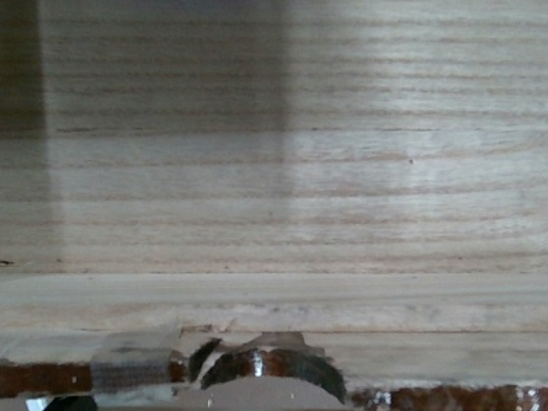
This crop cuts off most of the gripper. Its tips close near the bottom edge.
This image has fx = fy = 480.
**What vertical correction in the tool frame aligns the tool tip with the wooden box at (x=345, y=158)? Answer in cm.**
8.6 centimetres up

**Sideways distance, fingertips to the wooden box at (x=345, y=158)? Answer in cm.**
4.1 centimetres right

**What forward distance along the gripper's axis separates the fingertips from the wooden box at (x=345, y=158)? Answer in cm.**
3.3 centimetres

